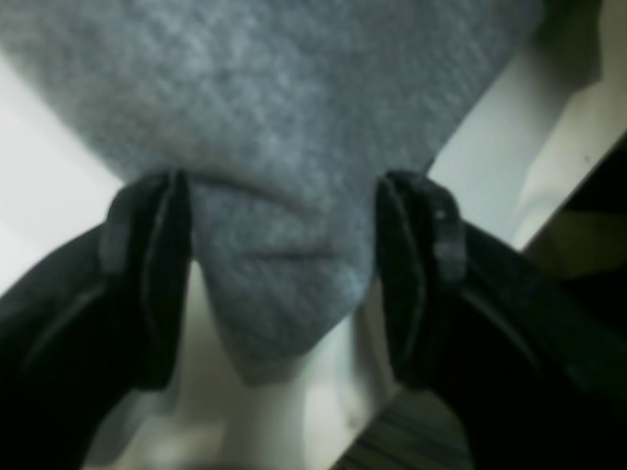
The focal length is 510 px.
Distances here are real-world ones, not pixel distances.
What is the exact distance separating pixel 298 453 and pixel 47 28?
0.392 ft

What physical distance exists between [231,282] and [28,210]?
1.87 inches

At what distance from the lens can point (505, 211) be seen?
186mm

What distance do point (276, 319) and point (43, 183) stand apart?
0.063m

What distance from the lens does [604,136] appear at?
0.216 metres

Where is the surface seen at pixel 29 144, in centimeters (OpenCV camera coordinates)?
(-6.0, -1.9, 10.3)

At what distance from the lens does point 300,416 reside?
13.7 cm

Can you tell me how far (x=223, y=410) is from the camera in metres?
0.126

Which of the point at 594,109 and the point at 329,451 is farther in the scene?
the point at 594,109

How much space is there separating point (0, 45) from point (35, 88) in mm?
10

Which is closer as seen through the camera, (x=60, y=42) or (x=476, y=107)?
(x=60, y=42)

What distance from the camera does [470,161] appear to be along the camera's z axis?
6.97 inches

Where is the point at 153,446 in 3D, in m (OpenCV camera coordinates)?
(-0.038, 0.050, 0.117)

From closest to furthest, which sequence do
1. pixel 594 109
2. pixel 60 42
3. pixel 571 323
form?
pixel 571 323
pixel 60 42
pixel 594 109

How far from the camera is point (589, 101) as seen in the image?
0.212 meters

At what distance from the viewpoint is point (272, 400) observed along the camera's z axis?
0.437ft

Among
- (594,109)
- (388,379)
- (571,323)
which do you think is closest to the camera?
(571,323)

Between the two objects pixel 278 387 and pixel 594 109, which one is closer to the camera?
pixel 278 387

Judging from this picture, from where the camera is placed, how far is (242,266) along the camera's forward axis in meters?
0.123

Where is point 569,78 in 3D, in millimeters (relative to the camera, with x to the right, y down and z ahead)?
(102, -62, 206)

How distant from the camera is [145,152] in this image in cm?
11.4

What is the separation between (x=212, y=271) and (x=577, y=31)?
0.597 feet
